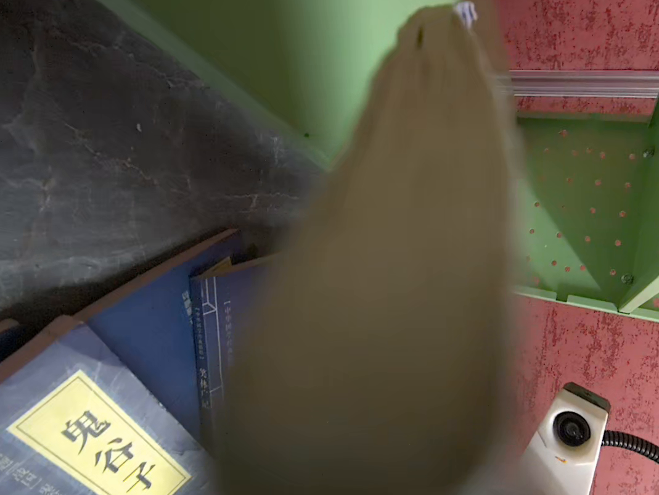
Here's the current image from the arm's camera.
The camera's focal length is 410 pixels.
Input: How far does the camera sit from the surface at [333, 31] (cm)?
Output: Depth: 16.4 cm.
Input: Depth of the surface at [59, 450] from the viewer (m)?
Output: I'd estimate 0.209 m.
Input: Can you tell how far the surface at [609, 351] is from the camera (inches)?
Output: 25.3 in.
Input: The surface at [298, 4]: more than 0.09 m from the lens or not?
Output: Yep
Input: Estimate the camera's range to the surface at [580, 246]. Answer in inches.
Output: About 15.7 in from the camera.
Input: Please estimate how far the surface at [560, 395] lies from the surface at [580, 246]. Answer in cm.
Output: They're about 23.2 cm apart.
